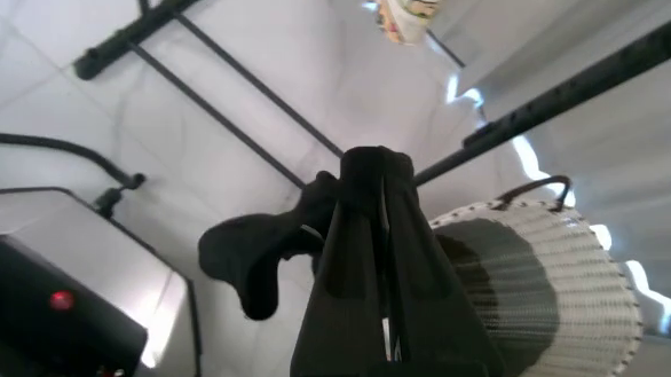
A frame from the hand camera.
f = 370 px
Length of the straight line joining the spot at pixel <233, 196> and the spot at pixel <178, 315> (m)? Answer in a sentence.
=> distance from the spot at pixel <233, 196> to the spot at pixel <178, 315> is roughly 0.369 m
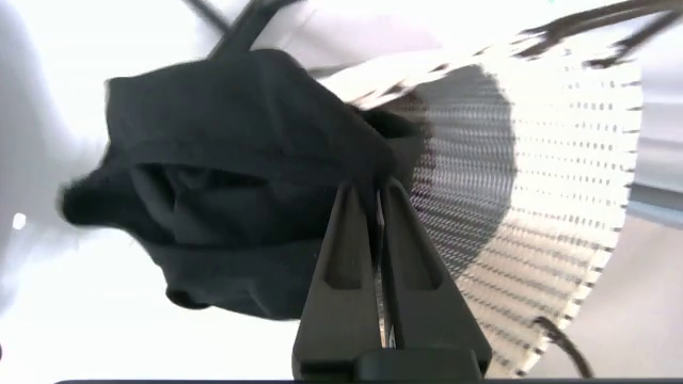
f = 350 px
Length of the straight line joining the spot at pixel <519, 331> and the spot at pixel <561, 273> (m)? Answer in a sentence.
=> distance from the spot at pixel <519, 331> to the spot at pixel <561, 273> is roughly 0.127 m
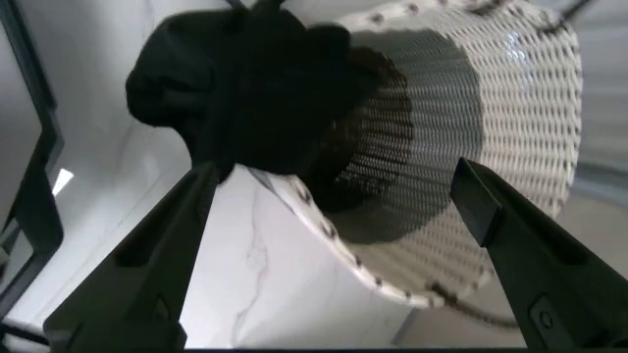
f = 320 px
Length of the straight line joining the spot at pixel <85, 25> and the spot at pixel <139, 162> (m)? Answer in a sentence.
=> distance from the spot at pixel <85, 25> to the spot at pixel <139, 162> is roughly 0.237 m
